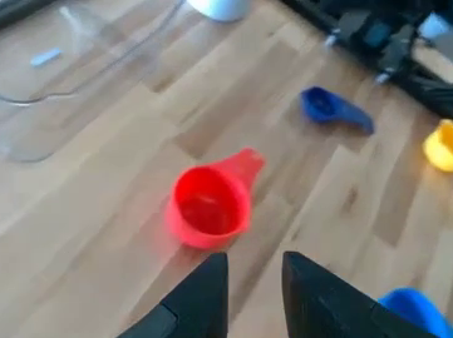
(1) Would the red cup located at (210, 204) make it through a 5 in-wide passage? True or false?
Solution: True
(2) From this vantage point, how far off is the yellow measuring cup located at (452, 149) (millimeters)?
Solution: About 620 mm
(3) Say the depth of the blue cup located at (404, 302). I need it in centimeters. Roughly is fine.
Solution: About 44 cm
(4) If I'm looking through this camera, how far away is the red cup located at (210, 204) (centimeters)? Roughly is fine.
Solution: About 44 cm
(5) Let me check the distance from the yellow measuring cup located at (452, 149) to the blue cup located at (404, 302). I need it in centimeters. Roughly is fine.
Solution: About 31 cm
